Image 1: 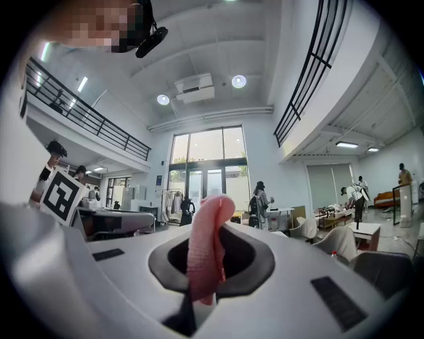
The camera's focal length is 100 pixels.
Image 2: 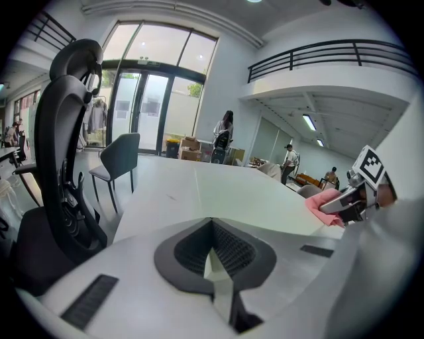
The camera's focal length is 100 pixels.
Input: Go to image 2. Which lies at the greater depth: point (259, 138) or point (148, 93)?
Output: Point (259, 138).
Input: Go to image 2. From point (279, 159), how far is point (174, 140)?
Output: ~5.46 meters
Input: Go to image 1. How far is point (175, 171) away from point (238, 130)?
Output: Roughly 3.51 meters.
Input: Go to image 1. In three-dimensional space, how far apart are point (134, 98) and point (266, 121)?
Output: Around 6.22 meters, point to point.
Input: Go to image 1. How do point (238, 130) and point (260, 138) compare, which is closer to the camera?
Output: point (260, 138)
